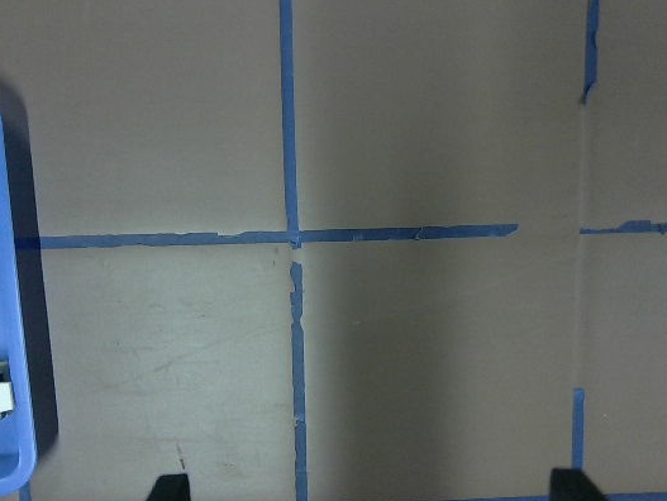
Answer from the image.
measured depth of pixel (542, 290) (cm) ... 49.5
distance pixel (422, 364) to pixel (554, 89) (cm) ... 25.0
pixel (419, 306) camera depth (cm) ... 49.3
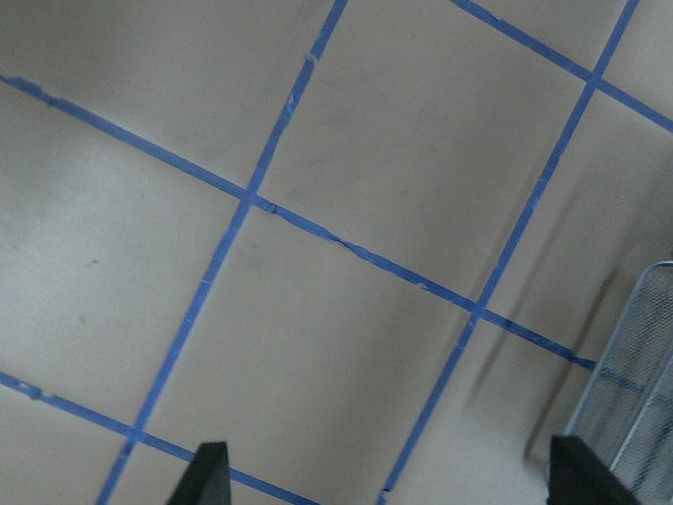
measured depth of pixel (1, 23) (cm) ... 44.0
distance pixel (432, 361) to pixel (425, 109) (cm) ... 23.3
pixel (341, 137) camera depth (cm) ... 47.2
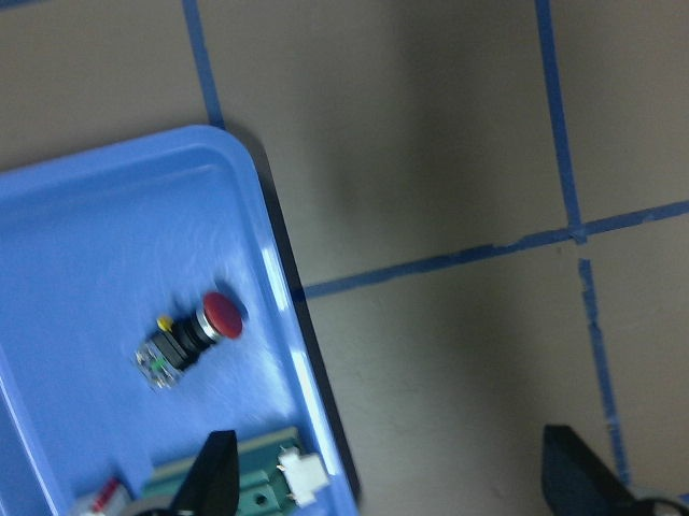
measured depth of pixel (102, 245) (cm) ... 36.2
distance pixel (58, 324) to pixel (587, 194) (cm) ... 40.1
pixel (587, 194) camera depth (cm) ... 36.5
